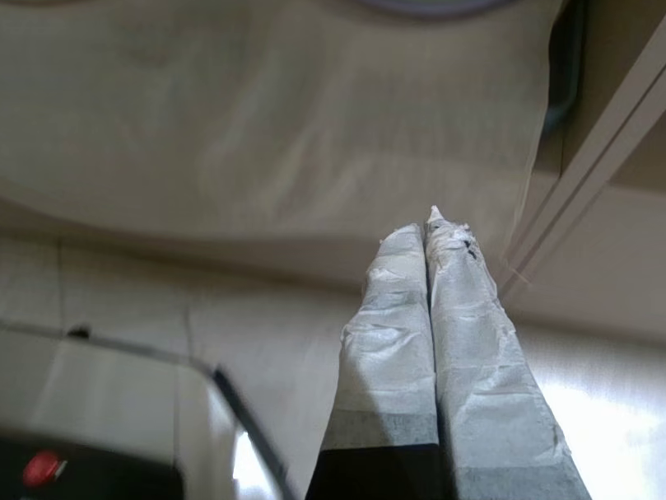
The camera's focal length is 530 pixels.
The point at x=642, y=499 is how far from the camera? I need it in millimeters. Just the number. 615
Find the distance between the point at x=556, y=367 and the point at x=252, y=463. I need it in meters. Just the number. 0.424
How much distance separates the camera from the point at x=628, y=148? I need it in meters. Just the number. 0.307
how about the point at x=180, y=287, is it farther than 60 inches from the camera no
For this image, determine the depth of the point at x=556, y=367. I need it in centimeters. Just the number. 69.0
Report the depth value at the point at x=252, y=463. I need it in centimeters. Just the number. 49.9
